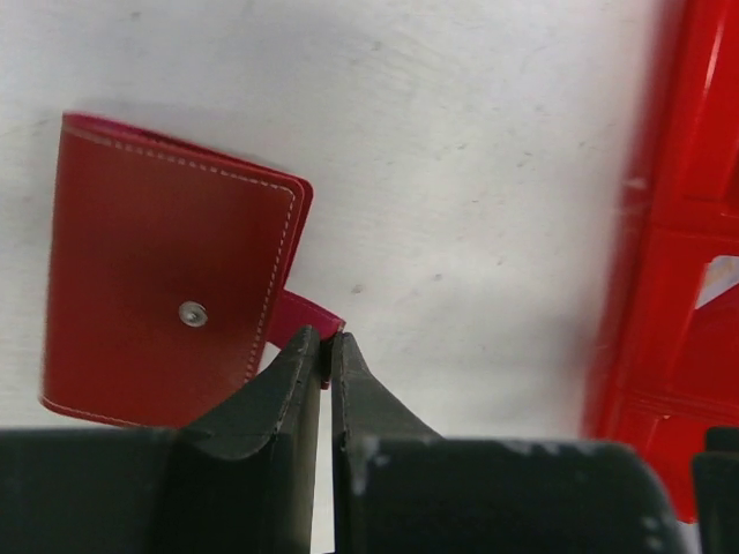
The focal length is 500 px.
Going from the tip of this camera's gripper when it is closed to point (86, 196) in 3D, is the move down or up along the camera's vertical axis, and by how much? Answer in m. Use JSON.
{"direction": "up", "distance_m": 0.042}

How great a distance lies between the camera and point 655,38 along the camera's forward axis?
0.779ft

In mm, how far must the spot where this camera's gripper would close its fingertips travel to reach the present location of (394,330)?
109

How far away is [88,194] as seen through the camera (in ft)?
0.45

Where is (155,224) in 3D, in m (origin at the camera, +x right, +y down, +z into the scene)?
(-0.062, -0.015, 0.141)

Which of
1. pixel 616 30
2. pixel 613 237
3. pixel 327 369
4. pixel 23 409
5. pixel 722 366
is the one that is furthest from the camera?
pixel 722 366

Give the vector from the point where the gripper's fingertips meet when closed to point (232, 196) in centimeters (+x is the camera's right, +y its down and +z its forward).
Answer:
(-2.6, -4.2, -0.7)

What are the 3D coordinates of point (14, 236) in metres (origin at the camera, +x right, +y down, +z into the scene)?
(-0.116, -0.013, 0.156)

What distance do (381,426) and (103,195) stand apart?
10.8 centimetres

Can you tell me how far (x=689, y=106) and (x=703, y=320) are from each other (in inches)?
7.37

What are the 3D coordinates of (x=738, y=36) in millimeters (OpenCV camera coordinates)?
(146, -95, 205)

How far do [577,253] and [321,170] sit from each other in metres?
0.17

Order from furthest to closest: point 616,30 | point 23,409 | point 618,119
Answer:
point 618,119
point 616,30
point 23,409

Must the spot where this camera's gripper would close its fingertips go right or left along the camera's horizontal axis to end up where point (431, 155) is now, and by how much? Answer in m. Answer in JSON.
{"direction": "right", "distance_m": 0.039}

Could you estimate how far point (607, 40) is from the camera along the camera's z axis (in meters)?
0.23

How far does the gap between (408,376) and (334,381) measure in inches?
7.06

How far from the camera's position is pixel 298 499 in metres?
0.09

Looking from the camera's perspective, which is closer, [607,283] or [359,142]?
[359,142]

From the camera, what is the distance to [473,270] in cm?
25.8

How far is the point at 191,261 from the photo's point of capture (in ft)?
0.48

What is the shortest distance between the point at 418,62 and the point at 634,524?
188mm

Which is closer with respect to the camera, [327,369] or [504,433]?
[327,369]

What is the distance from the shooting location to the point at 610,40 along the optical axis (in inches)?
8.93

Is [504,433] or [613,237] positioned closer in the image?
[613,237]

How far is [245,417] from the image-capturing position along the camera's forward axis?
3.16 inches

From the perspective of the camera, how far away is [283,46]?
0.17 m

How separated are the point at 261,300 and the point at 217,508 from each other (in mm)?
110
